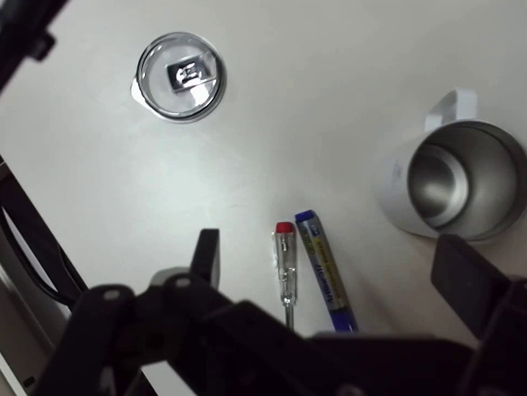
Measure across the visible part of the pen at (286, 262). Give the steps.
True size ≈ 9.4 cm
Edges: (282, 221), (294, 320)
Size in the image = sqrt((294 - 282)^2 + (320 - 221)^2) = 100 px
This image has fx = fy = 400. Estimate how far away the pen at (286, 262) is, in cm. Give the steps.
Distance from the camera = focal length * true size / size in the image = 400 * 9.4 / 100 = 37.6 cm
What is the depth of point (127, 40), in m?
0.389
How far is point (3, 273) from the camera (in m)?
0.492
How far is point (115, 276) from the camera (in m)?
0.392
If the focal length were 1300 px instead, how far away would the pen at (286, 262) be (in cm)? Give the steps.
Distance from the camera = focal length * true size / size in the image = 1300 * 9.4 / 100 = 122.2 cm
